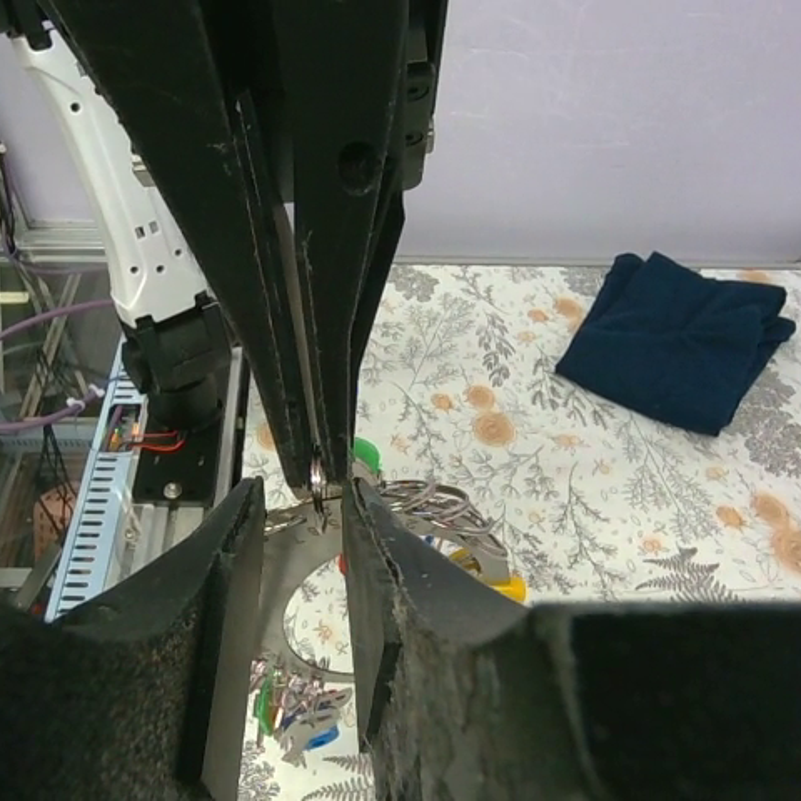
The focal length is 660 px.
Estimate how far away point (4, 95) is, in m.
0.691
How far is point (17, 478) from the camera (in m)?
0.580
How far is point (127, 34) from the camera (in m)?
0.098
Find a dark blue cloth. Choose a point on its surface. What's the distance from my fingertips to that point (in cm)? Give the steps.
Where the fingertips would meet: at (304, 489), depth ≈ 14.9 cm
Dark blue cloth: at (675, 342), depth ≈ 63.8 cm
Ahead = object depth - fingertip depth = 63.8 - 14.9 = 48.9 cm
Right of the fingertips ≈ 36.2 cm
Down from the fingertips ≈ -8.3 cm
Straight-line distance = √(ahead² + right² + down²) = √(48.9² + 36.2² + (-8.3)²) = 61.4 cm
